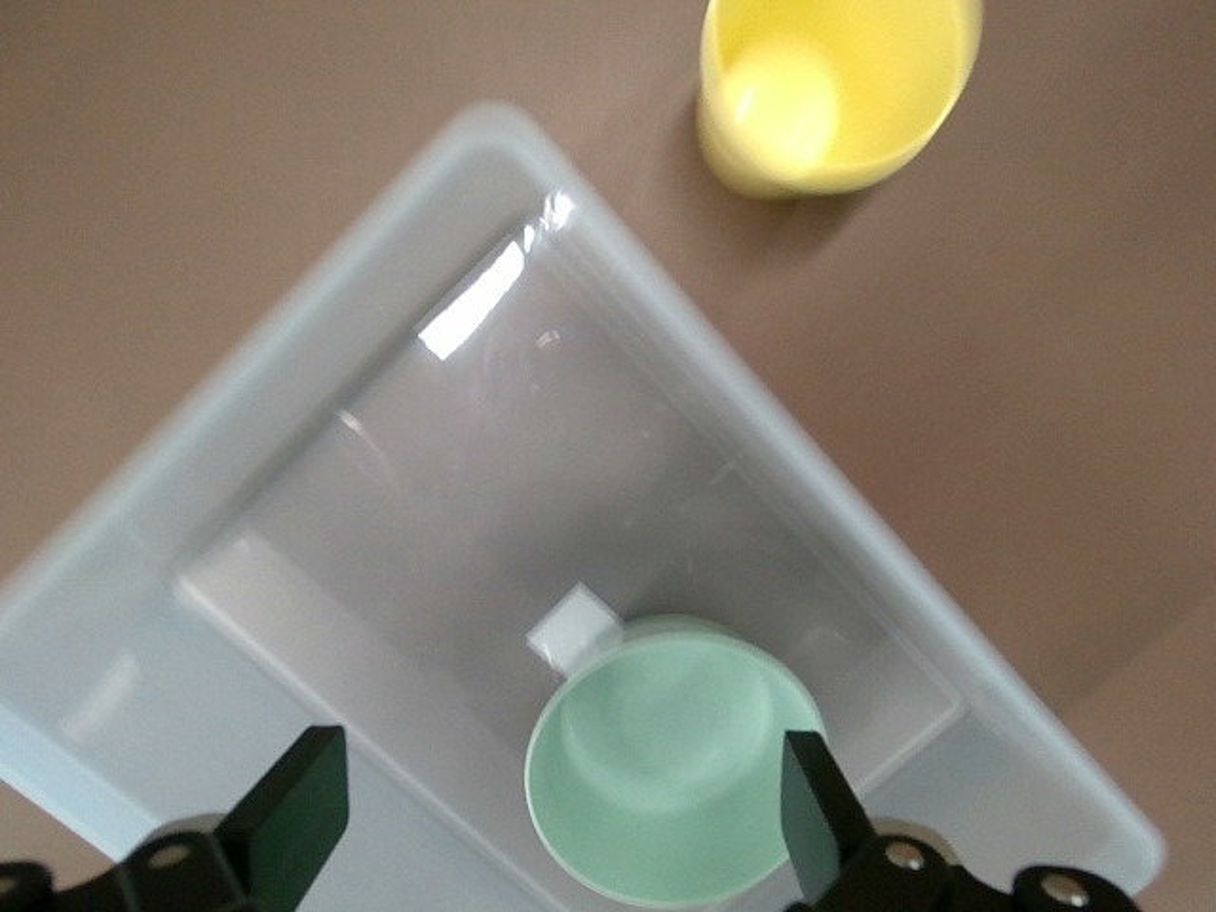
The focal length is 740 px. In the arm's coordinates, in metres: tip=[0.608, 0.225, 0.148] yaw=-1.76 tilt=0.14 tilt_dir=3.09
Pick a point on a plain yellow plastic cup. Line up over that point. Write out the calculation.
Plain yellow plastic cup: pixel (825, 94)
Spot straight below the gripper: (582, 527)
Offset right in the image ≈ 0.098 m
Offset up in the image ≈ 0.171 m
Image right, in the arm's axes = (cos(yaw), sin(yaw)) = (cos(-1.76), sin(-1.76)) = (-0.188, -0.982)
Image up, in the arm's axes = (-sin(yaw), cos(yaw)) = (0.982, -0.188)
Move = offset right × image right + offset up × image up = 0.098 × (-0.188, -0.982) + 0.171 × (0.982, -0.188) = (0.149, -0.128) m
New position = tip + move = (0.608, 0.225) + (0.149, -0.128) = (0.757, 0.097) m
Distance to move = √(0.149² + (-0.128)²) = 0.196 m
Already lined up (within 0.02 m)? 0.196 ≥ 0.02, so no
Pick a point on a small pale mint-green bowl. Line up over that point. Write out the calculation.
Small pale mint-green bowl: pixel (652, 768)
Spot straight below the gripper: (582, 527)
Offset right in the image ≈ 0.030 m
Offset up in the image ≈ -0.119 m
Image right, in the arm's axes = (cos(yaw), sin(yaw)) = (cos(-1.76), sin(-1.76)) = (-0.188, -0.982)
Image up, in the arm's axes = (-sin(yaw), cos(yaw)) = (0.982, -0.188)
Move = offset right × image right + offset up × image up = 0.030 × (-0.188, -0.982) + (-0.119) × (0.982, -0.188) = (-0.122, -0.007) m
New position = tip + move = (0.608, 0.225) + (-0.122, -0.007) = (0.486, 0.218) m
Distance to move = √((-0.122)² + (-0.007)²) = 0.122 m
Already lined up (within 0.02 m)? 0.122 ≥ 0.02, so no
